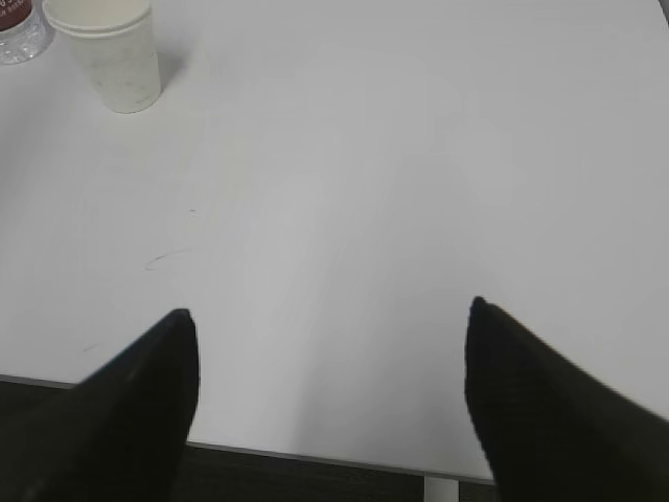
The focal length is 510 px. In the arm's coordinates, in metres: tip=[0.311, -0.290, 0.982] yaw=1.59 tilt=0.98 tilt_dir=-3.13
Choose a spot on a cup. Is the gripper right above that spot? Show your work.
Cup: at (108, 33)
Spot straight below the gripper: (320, 470)
Offset right in the image: about -0.161 m
Offset up in the image: about 0.293 m
Image right, in the arm's axes = (cos(yaw), sin(yaw)) = (cos(1.59), sin(1.59)) = (-0.019, 1.000)
Image up, in the arm's axes = (-sin(yaw), cos(yaw)) = (-1.000, -0.019)
Move = offset right * image right + offset up * image up = -0.161 * (-0.019, 1.000) + 0.293 * (-1.000, -0.019) = (-0.290, -0.167) m
New position = tip + move = (0.311, -0.290) + (-0.290, -0.167) = (0.021, -0.457) m
Length of the move = sqrt((-0.290)^2 + (-0.167)^2) = 0.335 m
Lined up (within 0.02 m)? 0.335 >= 0.02, so no
